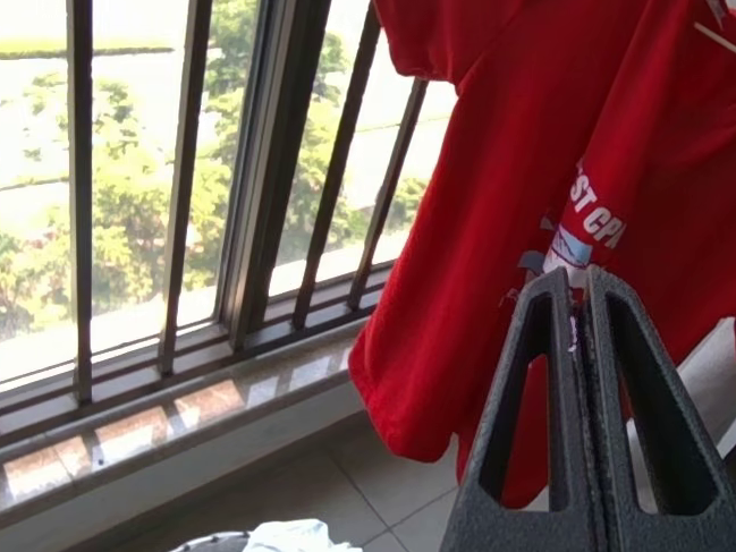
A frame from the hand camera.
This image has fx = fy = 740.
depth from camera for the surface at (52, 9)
82.2 centimetres

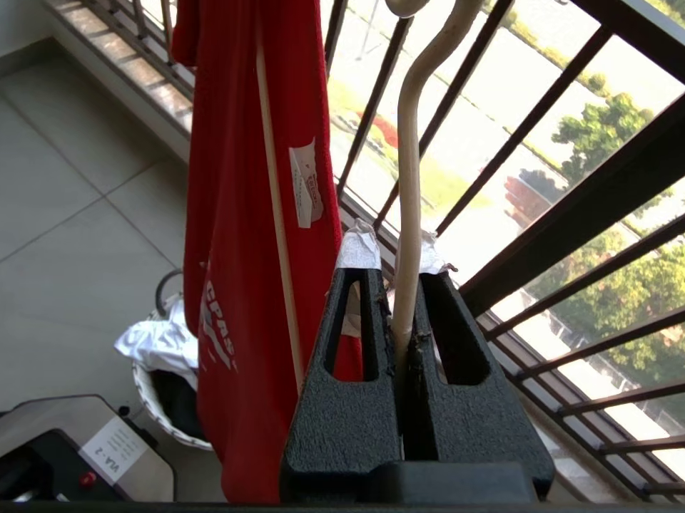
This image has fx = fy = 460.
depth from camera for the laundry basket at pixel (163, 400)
94.9 centimetres

